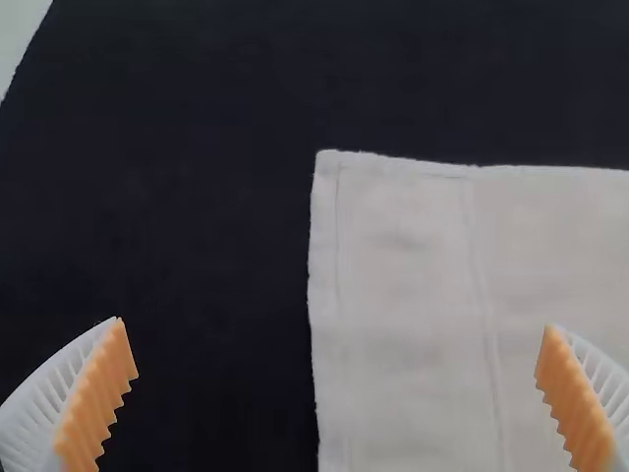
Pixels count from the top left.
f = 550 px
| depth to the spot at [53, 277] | 24 cm |
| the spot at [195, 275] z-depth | 25 cm |
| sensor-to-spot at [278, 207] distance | 28 cm |
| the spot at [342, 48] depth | 35 cm |
